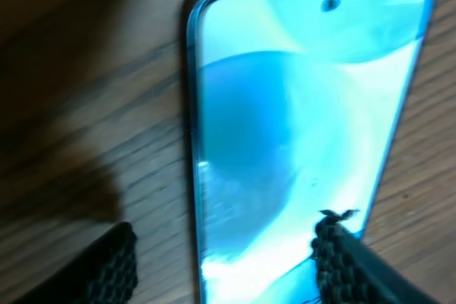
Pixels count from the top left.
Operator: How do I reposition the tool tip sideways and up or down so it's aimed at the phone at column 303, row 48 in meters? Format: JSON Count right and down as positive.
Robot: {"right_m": 0.024, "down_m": -0.052}
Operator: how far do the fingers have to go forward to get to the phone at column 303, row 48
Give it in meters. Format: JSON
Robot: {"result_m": 0.016}
